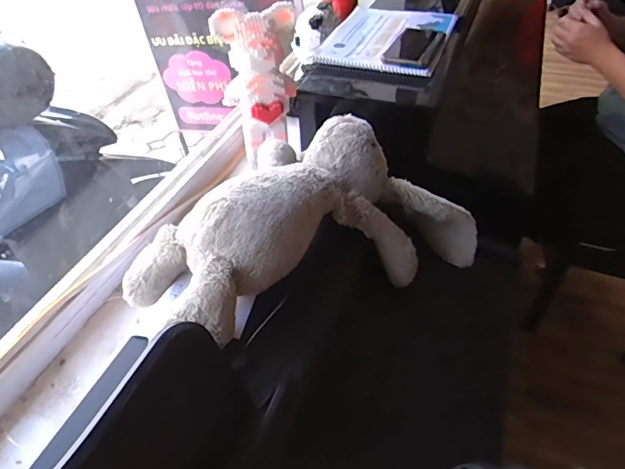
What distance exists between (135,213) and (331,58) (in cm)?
44.9

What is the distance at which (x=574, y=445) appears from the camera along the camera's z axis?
123.1 centimetres

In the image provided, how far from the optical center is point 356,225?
22.90 inches

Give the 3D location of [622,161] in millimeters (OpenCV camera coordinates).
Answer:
(696, -165, 1056)

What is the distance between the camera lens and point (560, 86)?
7.756 ft

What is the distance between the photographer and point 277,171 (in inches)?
21.05

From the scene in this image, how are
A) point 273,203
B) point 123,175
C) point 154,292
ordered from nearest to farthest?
point 273,203
point 154,292
point 123,175

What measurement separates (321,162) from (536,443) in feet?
3.532

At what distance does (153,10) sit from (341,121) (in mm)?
1744

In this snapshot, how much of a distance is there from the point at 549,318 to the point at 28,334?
1.404m

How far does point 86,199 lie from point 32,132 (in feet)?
0.773

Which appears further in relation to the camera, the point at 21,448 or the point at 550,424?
the point at 550,424

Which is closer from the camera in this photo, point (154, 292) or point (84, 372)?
point (154, 292)

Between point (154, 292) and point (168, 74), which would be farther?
point (168, 74)

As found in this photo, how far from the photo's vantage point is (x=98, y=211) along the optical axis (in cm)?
143.8

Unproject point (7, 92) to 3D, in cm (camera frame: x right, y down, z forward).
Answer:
(-74.5, -34.7, 112.1)

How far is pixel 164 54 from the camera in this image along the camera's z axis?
6.858ft

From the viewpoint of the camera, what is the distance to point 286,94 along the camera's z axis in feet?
2.913

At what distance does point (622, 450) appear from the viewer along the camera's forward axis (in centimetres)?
121.2

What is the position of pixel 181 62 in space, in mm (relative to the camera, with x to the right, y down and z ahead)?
(-596, -777, 2089)

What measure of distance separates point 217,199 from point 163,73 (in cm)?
194.1

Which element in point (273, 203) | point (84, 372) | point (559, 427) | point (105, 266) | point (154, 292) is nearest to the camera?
point (273, 203)

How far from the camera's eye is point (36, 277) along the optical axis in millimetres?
1360
